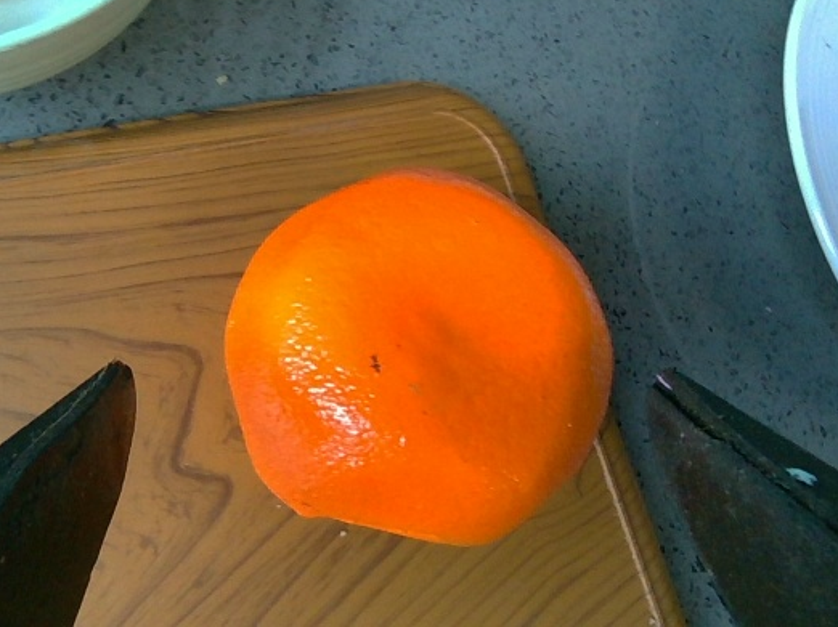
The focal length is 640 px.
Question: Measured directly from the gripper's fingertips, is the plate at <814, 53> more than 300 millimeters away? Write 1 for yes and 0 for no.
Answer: 0

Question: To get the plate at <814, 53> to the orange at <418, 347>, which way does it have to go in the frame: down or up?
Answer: Down.

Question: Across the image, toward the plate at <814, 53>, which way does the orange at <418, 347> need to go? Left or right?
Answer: Right.

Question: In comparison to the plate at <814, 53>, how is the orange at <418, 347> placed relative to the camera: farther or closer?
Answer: Closer.

